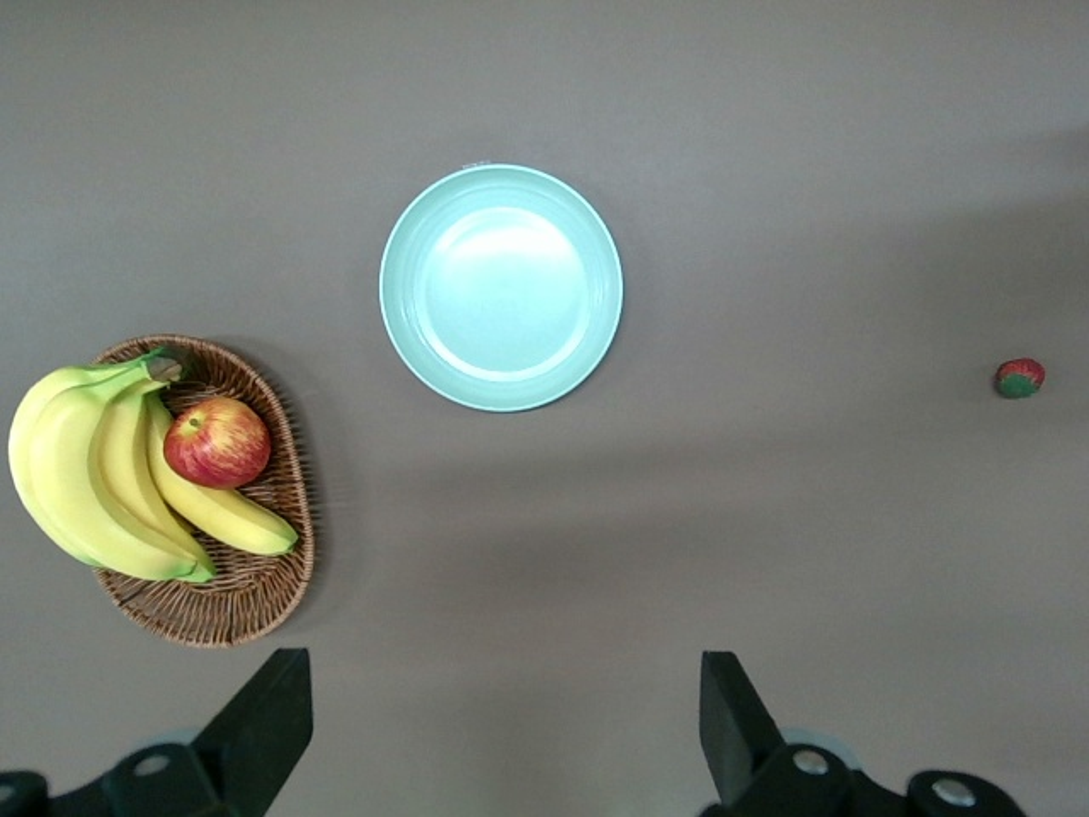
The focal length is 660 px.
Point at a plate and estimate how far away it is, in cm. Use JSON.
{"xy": [501, 281], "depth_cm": 55.3}
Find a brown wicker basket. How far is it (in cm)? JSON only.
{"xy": [256, 591], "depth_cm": 59.7}
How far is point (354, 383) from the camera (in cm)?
57.8
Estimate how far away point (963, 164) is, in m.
0.53
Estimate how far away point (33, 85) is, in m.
0.55
